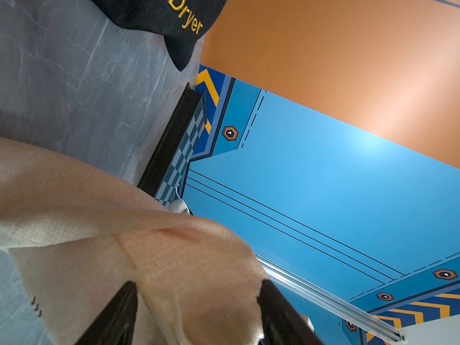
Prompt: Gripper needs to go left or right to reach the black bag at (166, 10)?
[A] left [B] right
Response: A

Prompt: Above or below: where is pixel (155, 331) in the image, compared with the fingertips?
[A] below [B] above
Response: A

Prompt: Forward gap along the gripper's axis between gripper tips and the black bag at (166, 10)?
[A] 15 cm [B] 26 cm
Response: A

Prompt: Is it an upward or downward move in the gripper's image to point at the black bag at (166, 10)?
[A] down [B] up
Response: B

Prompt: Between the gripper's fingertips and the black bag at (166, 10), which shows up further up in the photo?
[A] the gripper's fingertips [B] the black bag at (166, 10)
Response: B

